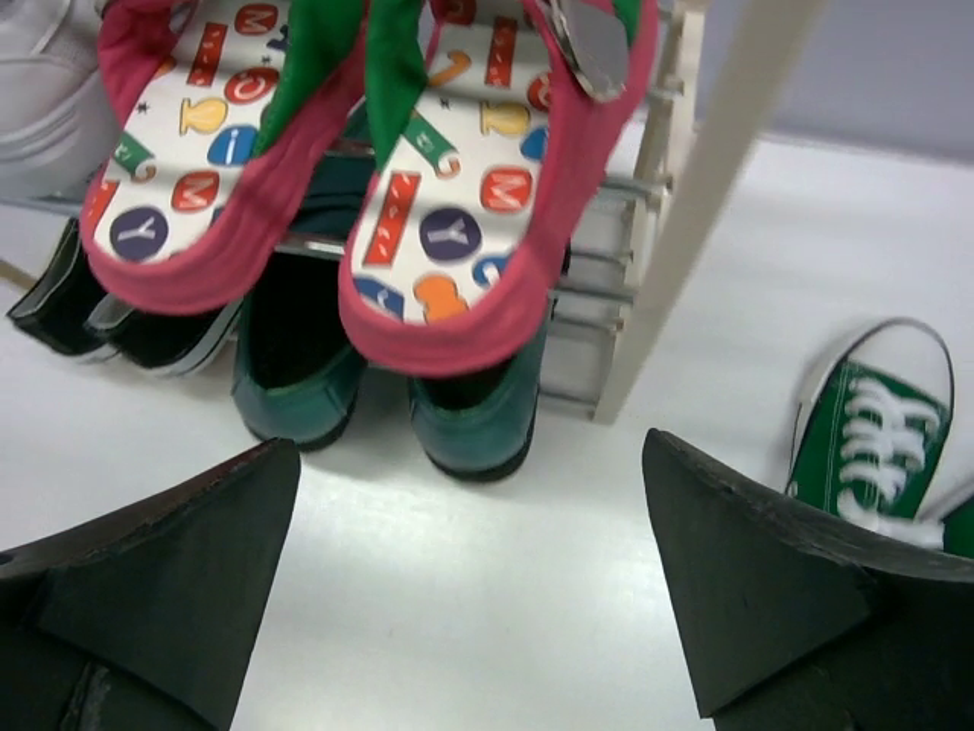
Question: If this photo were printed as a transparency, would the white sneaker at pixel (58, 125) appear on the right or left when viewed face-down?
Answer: right

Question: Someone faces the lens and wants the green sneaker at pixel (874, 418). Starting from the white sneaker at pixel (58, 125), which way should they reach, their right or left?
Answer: left

